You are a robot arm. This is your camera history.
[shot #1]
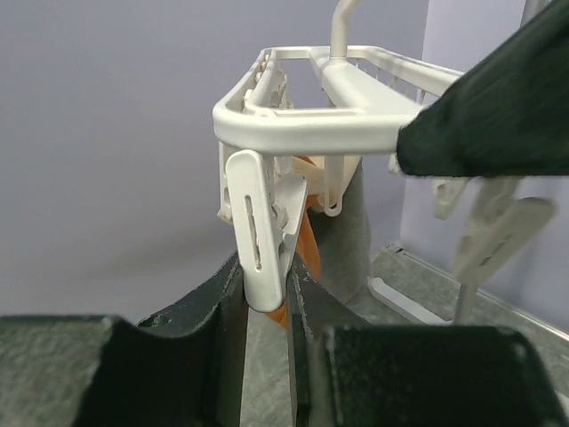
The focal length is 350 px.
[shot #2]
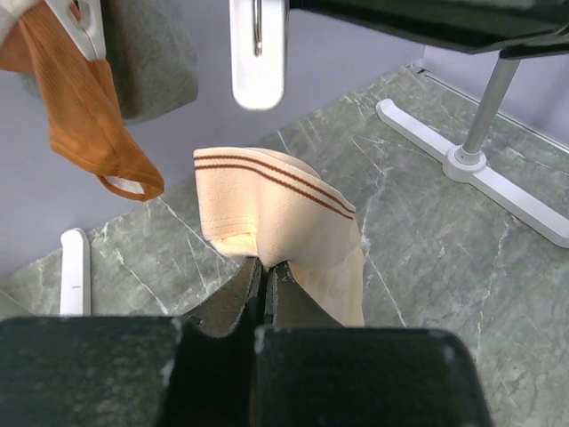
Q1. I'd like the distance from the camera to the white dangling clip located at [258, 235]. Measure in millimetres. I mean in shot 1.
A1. 120 millimetres

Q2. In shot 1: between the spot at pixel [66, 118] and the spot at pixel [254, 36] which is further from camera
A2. the spot at pixel [254, 36]

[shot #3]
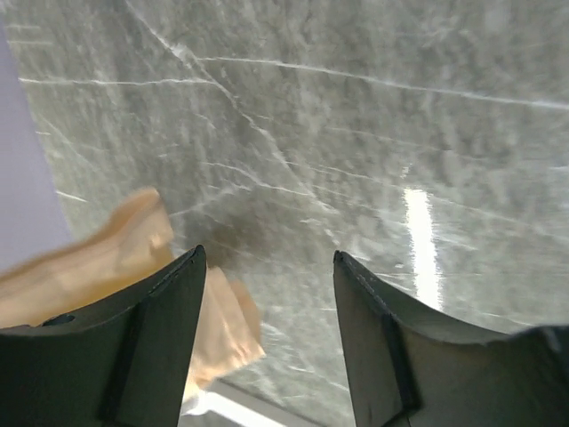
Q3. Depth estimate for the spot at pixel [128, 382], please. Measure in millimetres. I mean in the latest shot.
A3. 78 millimetres

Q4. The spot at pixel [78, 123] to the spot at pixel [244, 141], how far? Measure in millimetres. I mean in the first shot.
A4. 352 millimetres

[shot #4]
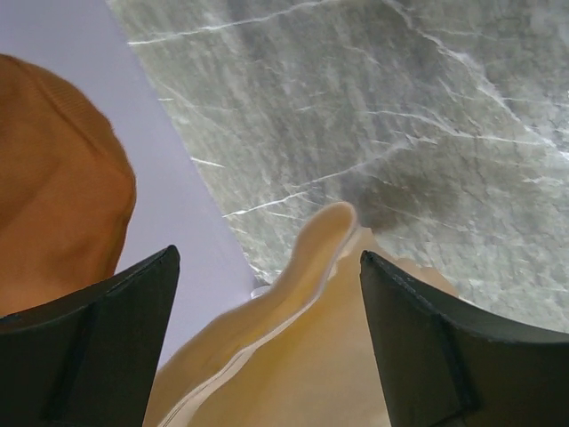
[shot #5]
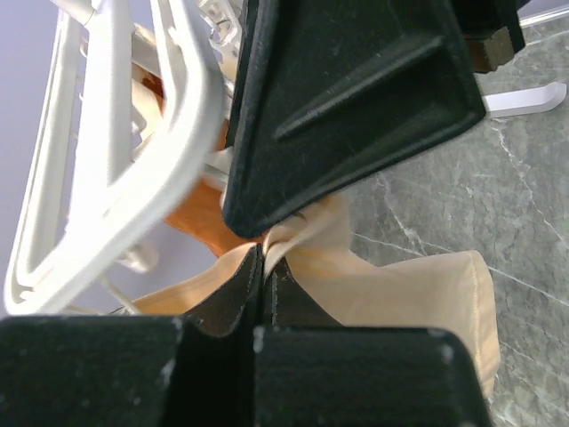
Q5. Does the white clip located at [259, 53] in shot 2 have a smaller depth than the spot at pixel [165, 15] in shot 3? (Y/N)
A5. Y

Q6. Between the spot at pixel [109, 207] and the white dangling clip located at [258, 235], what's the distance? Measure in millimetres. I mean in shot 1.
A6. 378 millimetres

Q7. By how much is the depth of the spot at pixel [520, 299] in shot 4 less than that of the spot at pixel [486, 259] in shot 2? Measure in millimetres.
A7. 185 millimetres

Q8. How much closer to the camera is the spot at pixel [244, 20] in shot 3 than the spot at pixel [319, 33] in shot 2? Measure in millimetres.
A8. 268 millimetres

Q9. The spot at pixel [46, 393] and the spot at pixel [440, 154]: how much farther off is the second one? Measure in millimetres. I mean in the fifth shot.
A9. 524 millimetres

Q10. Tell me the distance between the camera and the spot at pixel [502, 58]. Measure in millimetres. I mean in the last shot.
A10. 93 millimetres

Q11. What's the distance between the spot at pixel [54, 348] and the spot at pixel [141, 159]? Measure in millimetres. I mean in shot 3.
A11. 369 millimetres

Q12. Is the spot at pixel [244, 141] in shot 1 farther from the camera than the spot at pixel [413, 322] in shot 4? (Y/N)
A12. Y

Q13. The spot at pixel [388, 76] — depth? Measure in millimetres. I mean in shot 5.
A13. 85 millimetres

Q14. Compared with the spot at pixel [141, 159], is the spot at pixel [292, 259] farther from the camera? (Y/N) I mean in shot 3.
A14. N

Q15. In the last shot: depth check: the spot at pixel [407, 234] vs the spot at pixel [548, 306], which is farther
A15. the spot at pixel [407, 234]

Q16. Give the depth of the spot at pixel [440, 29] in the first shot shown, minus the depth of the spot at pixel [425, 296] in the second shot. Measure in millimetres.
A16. 209 millimetres

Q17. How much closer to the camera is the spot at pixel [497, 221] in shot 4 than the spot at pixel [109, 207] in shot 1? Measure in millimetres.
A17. 189 millimetres

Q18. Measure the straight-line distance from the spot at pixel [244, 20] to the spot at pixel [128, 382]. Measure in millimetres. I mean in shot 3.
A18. 297 millimetres

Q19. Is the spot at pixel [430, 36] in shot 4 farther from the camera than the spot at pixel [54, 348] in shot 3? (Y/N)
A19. Y

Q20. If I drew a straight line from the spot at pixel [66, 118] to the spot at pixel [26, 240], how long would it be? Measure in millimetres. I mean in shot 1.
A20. 146 millimetres

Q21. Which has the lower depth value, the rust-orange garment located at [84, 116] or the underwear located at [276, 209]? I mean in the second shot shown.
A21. the underwear

